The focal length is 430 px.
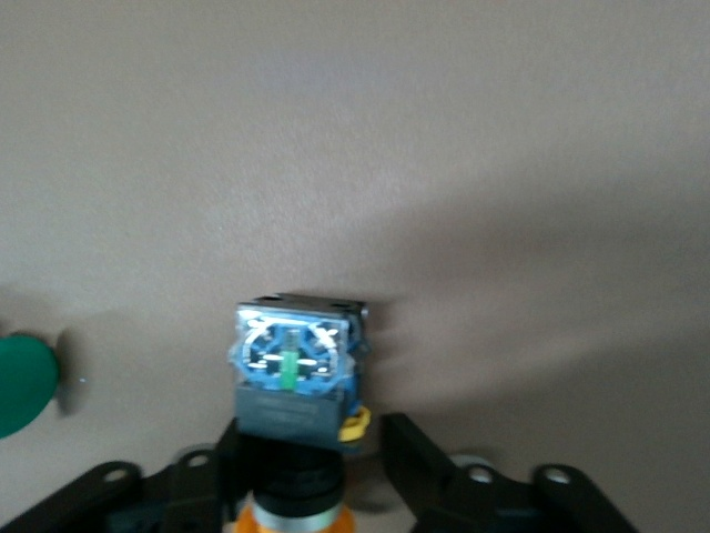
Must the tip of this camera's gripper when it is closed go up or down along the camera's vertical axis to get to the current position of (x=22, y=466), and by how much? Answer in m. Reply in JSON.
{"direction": "down", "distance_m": 0.027}

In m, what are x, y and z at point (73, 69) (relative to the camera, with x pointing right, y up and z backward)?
(-0.106, 0.074, -0.159)

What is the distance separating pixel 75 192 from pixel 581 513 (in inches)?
7.59

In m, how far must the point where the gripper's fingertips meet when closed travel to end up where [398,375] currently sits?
0.038

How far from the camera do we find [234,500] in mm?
122

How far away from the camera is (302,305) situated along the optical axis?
124 millimetres

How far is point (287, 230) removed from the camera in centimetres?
14.8

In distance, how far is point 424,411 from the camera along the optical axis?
14.5 cm

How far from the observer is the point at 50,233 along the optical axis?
17.0 cm

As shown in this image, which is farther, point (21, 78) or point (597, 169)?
point (21, 78)

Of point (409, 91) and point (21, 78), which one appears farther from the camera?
point (21, 78)

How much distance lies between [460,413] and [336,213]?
7.9 cm

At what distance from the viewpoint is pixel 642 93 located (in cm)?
12.1

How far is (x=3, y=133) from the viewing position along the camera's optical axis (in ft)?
0.554

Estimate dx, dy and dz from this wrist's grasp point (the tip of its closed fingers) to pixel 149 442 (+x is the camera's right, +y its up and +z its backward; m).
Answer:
(-0.073, -0.010, -0.007)

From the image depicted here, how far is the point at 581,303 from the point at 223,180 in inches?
4.92

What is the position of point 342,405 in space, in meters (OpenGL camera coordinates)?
(-0.004, -0.037, -0.116)

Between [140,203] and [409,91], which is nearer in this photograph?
[409,91]

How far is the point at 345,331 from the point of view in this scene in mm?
114

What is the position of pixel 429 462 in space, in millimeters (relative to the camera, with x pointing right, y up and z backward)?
(19, -51, -113)

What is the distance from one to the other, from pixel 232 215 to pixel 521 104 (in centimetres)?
10.1

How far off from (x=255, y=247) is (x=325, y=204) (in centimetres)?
3.0

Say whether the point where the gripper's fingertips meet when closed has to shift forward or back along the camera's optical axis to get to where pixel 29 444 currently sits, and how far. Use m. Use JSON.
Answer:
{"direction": "forward", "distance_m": 0.021}

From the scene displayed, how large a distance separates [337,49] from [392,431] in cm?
12.5

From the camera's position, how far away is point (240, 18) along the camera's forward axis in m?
0.143
